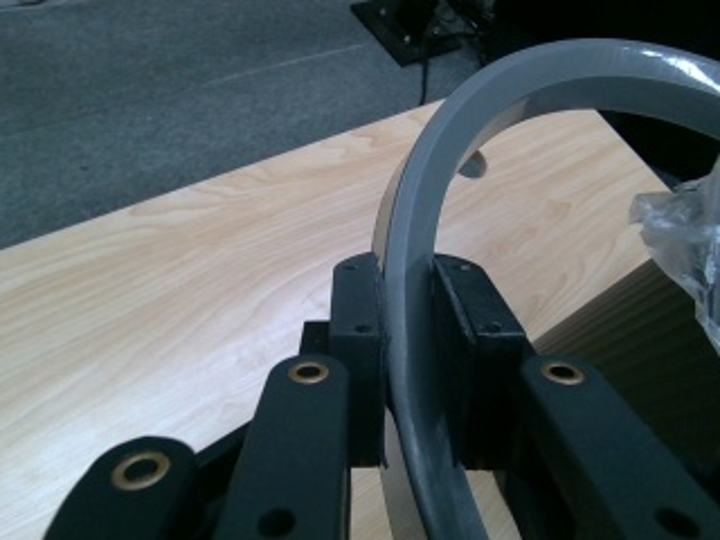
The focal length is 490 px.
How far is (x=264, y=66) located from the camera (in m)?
1.43

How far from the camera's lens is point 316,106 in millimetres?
1414

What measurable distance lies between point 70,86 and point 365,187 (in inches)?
43.46

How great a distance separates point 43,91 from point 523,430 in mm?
1453

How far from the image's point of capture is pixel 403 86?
155.6cm

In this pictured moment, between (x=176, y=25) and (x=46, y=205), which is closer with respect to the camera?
(x=46, y=205)

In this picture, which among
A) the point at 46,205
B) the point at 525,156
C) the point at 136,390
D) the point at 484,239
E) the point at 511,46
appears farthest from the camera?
the point at 511,46

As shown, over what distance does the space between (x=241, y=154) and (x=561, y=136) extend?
34.24 inches

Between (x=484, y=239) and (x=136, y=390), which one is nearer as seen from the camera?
(x=136, y=390)

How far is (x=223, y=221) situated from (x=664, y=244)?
1.091 feet

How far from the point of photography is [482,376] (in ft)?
0.25

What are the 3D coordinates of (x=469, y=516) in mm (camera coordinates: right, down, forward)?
(18, 41, 81)

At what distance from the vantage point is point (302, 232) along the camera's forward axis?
1.454 ft

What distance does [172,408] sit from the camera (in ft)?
1.14

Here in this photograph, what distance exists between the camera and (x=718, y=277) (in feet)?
0.63

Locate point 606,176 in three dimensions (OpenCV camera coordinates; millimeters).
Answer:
(305, -116, 600)

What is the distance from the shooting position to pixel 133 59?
51.69 inches

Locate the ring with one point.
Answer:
[415, 293]
